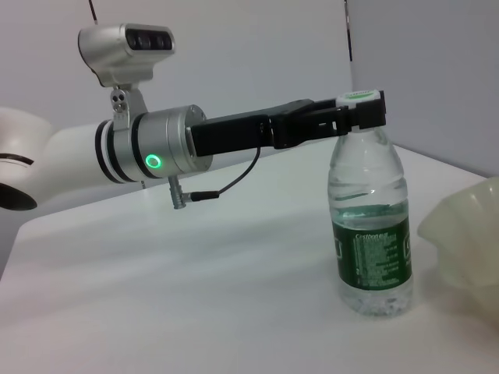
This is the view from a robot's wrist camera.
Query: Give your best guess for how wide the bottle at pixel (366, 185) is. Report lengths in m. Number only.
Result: 0.056
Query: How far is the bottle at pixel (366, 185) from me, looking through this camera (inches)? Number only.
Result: 13.6
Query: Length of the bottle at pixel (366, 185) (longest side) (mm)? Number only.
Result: 153
